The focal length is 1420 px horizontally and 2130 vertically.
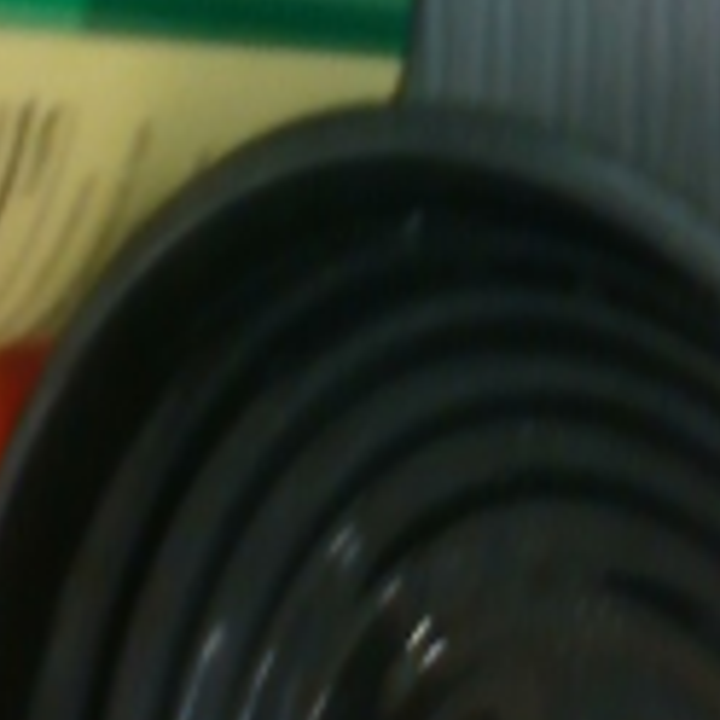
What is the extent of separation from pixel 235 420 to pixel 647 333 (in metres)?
0.046

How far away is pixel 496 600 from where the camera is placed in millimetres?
153

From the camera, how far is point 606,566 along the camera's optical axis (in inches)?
5.70

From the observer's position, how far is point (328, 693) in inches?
6.34

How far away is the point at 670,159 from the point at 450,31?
29 millimetres

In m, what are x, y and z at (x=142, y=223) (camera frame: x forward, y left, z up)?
(0.137, 0.021, 0.009)

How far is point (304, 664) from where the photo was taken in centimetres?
16.1

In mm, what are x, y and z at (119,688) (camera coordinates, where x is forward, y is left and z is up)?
(164, 27, -25)

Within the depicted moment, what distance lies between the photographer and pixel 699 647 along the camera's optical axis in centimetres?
14.2

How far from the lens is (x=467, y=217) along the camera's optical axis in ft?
0.414

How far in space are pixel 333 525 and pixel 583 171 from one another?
5.8 cm

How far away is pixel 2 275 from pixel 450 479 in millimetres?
47

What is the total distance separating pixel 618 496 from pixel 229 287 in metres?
0.041

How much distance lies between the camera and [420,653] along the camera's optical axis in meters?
0.158

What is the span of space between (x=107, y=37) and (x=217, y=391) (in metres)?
0.029

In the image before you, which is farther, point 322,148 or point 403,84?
point 403,84

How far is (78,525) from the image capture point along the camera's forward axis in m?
0.156

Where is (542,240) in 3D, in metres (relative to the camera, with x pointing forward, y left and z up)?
(0.124, -0.016, 0.007)

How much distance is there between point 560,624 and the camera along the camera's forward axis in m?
0.151
